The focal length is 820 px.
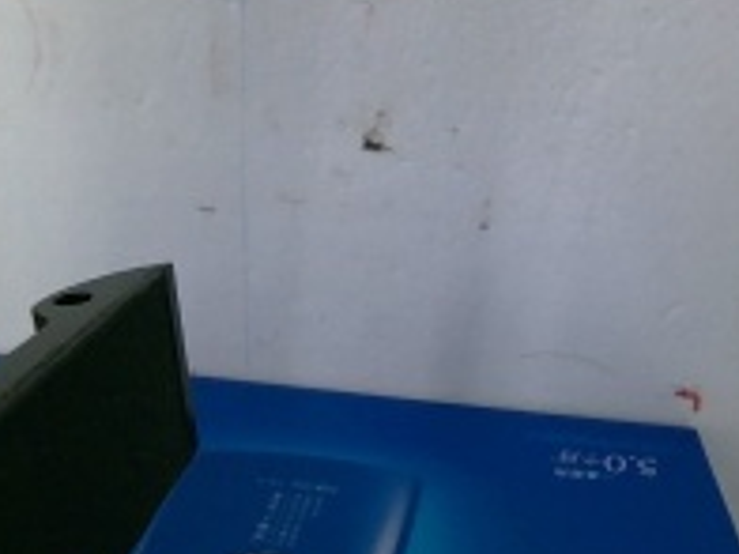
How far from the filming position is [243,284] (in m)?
0.275

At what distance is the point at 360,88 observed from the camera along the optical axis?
24.8 cm

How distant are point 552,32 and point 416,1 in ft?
0.133

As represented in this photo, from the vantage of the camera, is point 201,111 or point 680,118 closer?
point 680,118

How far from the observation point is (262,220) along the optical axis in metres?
0.267

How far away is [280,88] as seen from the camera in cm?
25.2

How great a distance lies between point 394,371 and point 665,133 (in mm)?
118

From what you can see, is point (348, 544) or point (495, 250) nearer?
point (348, 544)

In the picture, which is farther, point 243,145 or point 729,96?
point 243,145

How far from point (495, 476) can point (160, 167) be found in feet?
0.459

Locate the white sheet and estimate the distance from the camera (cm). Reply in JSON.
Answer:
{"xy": [650, 107], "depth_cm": 23.6}

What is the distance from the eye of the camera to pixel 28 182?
0.899ft

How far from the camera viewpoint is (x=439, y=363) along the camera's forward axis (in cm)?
27.4

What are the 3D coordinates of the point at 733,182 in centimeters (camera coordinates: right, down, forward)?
(11.3, -2.9, 23.9)

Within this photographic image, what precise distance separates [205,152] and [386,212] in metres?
0.058

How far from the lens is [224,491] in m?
0.225

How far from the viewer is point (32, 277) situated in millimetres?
285

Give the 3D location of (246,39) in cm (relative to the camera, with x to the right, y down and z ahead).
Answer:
(-3.5, -7.0, 24.8)
